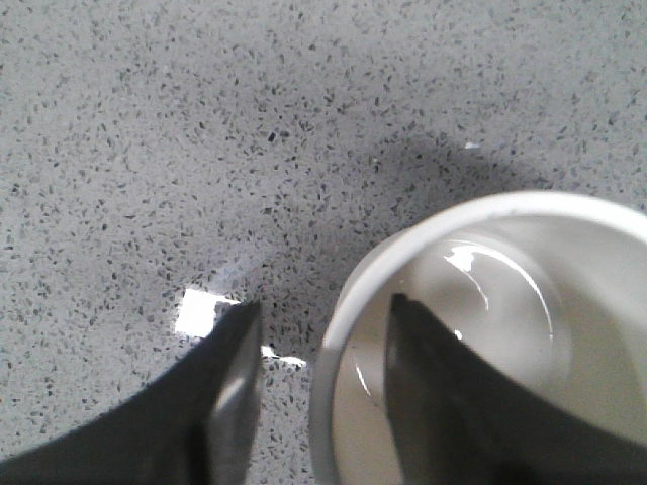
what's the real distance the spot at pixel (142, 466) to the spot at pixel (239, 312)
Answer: About 5.0 centimeters apart.
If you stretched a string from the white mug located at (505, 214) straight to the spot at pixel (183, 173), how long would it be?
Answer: It comes to 12.8 centimeters.
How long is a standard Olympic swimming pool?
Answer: A standard Olympic swimming pool is 50 metres long.
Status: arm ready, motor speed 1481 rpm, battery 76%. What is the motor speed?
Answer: The motor speed is 1481 rpm.
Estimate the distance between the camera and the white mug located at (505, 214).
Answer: It's about 10.0 centimeters away.
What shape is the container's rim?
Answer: The visible part of the rim is curved and looks round.
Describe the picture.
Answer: A close-up shows an off-white, round-rimmed container on a speckled grey surface, with two blurry dark gripper fingers at the bottom edge.
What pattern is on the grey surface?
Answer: Small dark speckles
